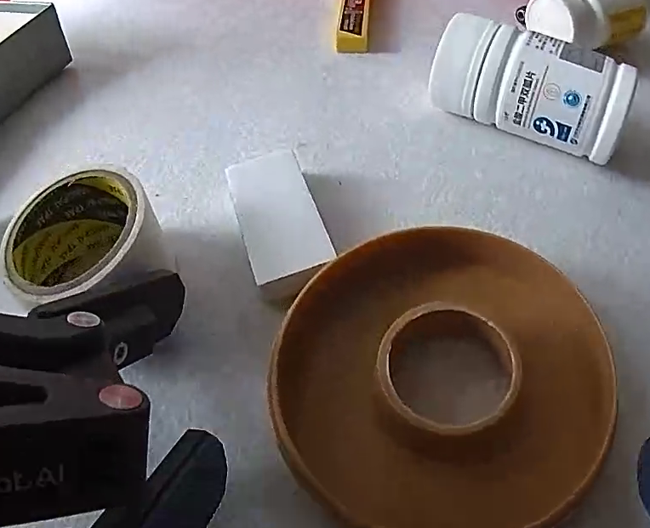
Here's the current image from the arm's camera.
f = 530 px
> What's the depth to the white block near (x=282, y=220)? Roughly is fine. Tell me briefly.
Depth: 15cm.
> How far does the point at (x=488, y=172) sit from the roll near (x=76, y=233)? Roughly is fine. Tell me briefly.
Close to 14cm.
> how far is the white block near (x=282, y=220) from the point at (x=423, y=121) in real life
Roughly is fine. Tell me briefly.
roughly 7cm
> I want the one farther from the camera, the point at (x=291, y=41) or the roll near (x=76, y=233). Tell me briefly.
The point at (x=291, y=41) is further.
